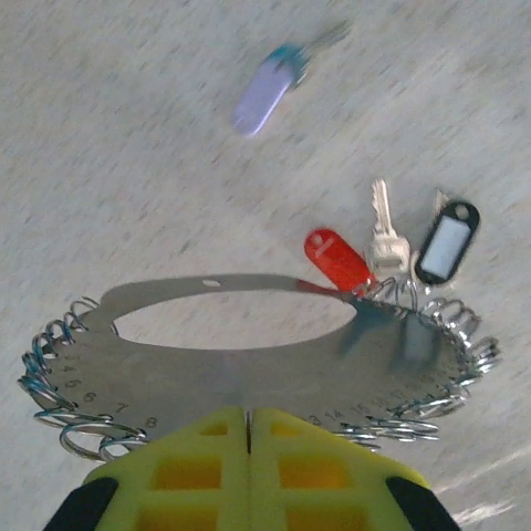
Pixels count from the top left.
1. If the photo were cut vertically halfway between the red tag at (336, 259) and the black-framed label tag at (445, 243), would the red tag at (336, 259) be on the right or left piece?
left
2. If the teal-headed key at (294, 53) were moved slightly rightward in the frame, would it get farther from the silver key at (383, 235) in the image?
no
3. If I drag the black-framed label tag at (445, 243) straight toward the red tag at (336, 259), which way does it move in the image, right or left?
left
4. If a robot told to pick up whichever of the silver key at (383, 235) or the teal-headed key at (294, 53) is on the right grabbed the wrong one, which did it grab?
the teal-headed key
